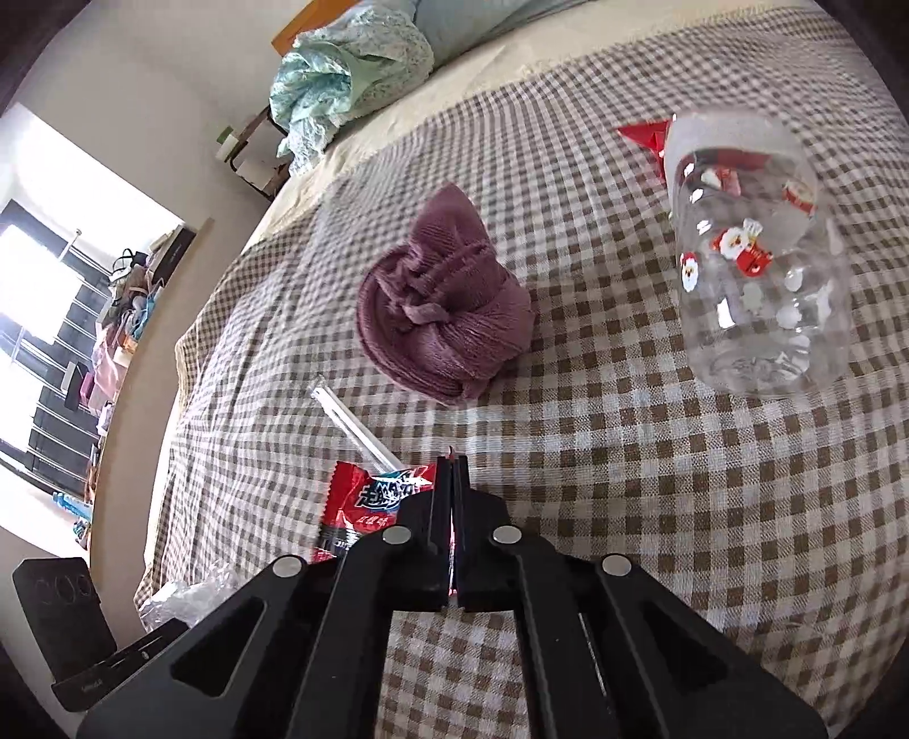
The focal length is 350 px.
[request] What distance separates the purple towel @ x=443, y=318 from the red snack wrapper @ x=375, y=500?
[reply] Approximately 3.2 in
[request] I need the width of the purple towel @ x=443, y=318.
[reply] Approximately 2.7 in
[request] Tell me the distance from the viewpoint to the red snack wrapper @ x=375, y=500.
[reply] Approximately 5.6 in
